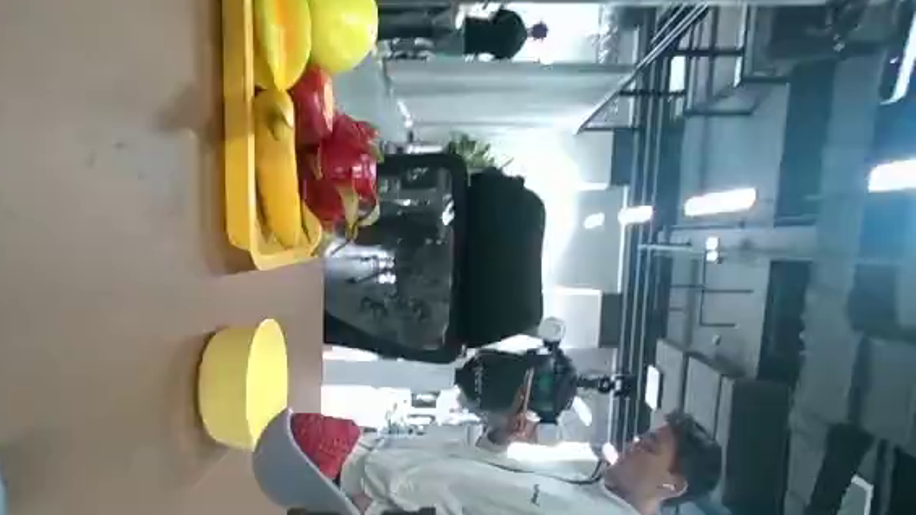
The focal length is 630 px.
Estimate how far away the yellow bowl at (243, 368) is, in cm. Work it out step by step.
Physical size ≈ 9.8 cm
Edges: (243, 327), (243, 447)
Size in pixels = 447 − 327 = 120 px
Depth = focal length × physical size ÷ size in pixels = 630 × 9.8 ÷ 120 = 51.5 cm
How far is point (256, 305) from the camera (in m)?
0.65
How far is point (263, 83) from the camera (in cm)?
54.5
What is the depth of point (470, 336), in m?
1.51
